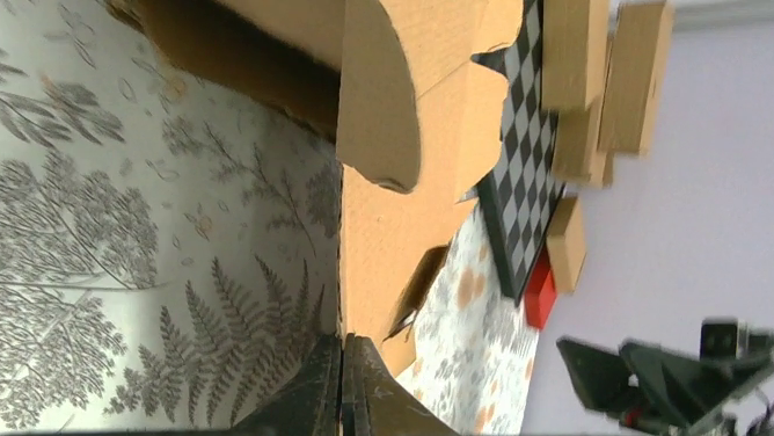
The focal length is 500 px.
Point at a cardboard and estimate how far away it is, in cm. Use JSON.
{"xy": [567, 229], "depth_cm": 69.9}
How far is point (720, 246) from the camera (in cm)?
74.2
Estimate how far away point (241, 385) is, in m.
0.291
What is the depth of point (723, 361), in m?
0.401
